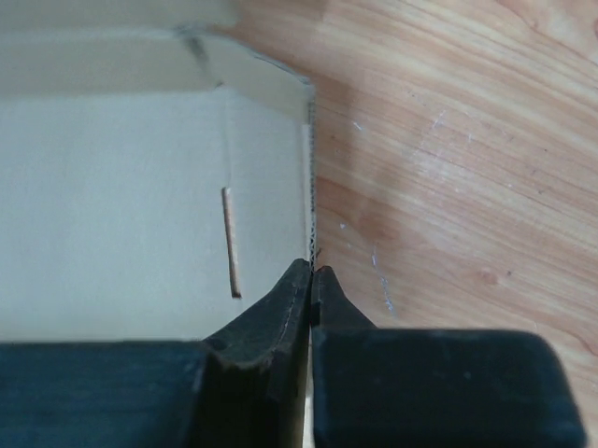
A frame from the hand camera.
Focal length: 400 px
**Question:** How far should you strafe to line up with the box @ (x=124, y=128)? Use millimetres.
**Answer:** 77 millimetres left

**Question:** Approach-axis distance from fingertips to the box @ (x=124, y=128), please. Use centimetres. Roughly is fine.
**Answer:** approx. 5 centimetres

